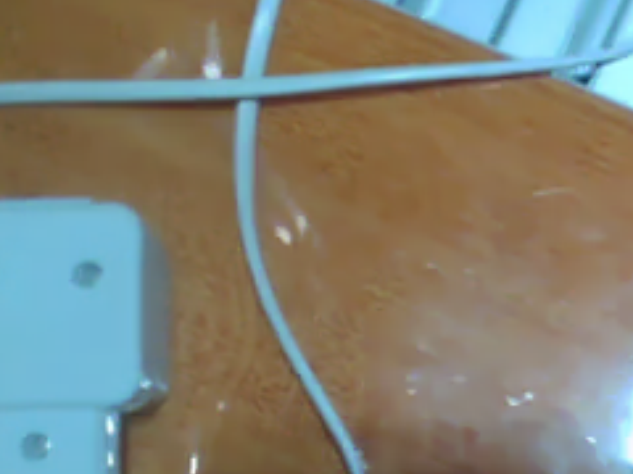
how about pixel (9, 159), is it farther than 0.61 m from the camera no
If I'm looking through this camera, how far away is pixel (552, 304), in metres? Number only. 0.323
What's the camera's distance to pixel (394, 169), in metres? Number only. 0.334
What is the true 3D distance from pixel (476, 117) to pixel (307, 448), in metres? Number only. 0.103
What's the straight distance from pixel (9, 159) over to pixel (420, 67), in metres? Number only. 0.117
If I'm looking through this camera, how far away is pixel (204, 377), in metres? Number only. 0.333
